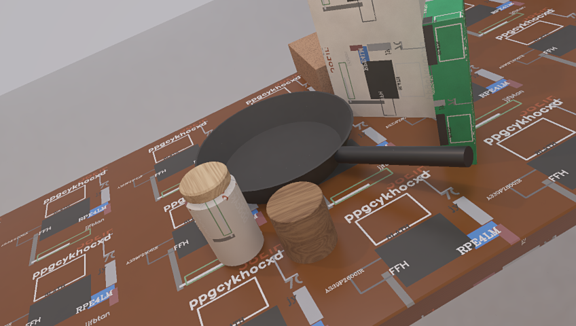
**In terms of distance to the camera, which is greater: the cylinder located at x=302, y=222 or the pan located at x=302, y=142?
[1] the pan
[2] the cylinder**
1

**Depth reading at pixel x=492, y=164?
[1] 53.1 centimetres
[2] 174.7 centimetres
[3] 96.3 centimetres**
1

**What distance is the jar located at x=221, y=213 from the camera at?
[1] 67.4 centimetres
[2] 47.9 centimetres**
2

**What is the Euclidean distance between the pan located at x=302, y=142 and the jar located at x=221, y=213?
[1] 15.5 centimetres
[2] 24.3 centimetres
[3] 9.9 centimetres**
2

**Need depth of the box located at x=450, y=72 from the camera.
[1] 97.0 centimetres
[2] 47.3 centimetres
[3] 198.6 centimetres**
2

